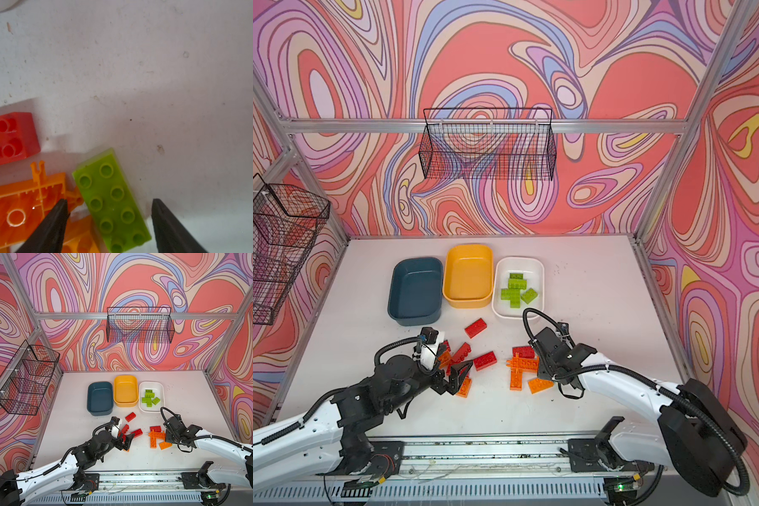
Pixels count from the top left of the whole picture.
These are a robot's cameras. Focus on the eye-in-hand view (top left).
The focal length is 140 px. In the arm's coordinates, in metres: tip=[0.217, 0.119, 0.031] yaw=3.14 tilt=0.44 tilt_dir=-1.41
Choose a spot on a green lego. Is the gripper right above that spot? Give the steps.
Green lego: pixel (112, 197)
Spot straight below the gripper: (106, 203)
Error right in the picture ≈ 0.003 m
Error up in the picture ≈ 0.005 m
Picture right, in the arm's axes = (cos(yaw), sin(yaw)) = (cos(3.14), sin(3.14)) = (-1.000, 0.002)
Picture up, in the arm's axes = (-sin(yaw), cos(yaw)) = (-0.002, -1.000)
Move = error right · picture right + error up · picture up = 0.003 · (-1.000, 0.002) + 0.005 · (-0.002, -1.000) = (-0.003, -0.005) m
Goal = tip + move = (0.217, 0.119) + (-0.003, -0.005) = (0.214, 0.114) m
Length of the move = √((-0.003)² + (-0.005)²) = 0.006 m
Lined up (within 0.02 m)? 0.006 < 0.02, so yes
